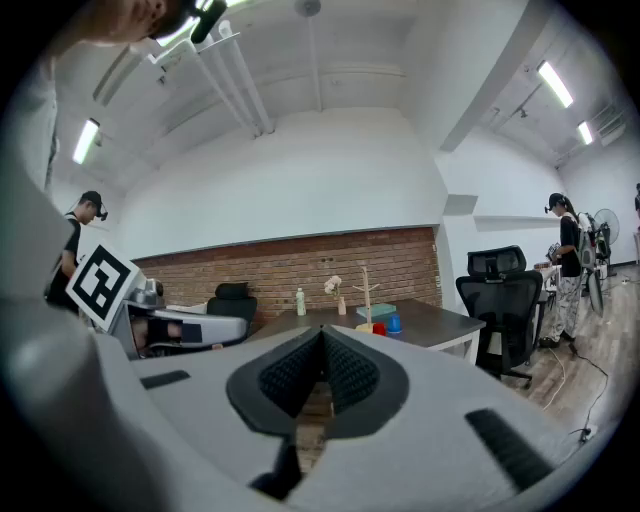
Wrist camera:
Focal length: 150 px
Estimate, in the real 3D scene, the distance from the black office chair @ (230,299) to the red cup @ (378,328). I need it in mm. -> 1278
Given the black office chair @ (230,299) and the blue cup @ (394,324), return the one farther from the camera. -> black office chair
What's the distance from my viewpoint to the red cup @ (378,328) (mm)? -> 581
